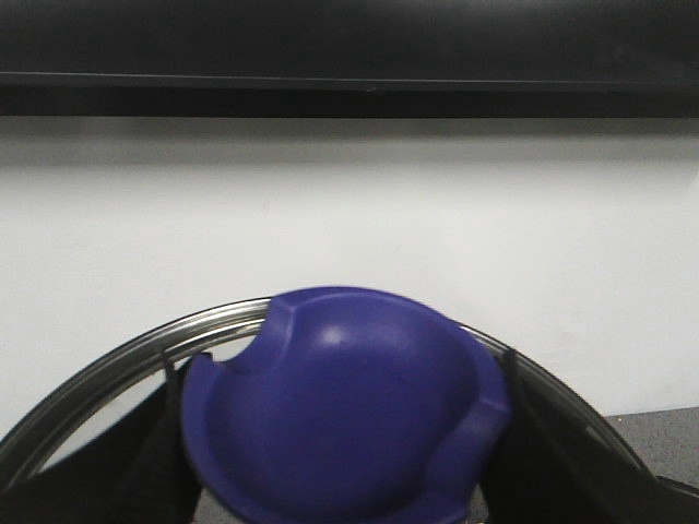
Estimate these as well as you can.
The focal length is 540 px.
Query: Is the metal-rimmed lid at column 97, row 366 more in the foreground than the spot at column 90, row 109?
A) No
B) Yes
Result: B)
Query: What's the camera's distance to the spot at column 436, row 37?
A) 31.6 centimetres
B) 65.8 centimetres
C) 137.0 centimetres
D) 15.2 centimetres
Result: A)
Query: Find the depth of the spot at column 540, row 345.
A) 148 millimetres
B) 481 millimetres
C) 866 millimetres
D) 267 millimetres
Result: B)
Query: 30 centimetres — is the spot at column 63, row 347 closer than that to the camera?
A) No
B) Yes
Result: A)
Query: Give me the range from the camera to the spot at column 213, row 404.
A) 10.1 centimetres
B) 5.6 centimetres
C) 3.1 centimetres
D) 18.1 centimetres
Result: A)
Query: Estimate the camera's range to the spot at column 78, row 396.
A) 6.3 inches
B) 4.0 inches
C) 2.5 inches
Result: A)
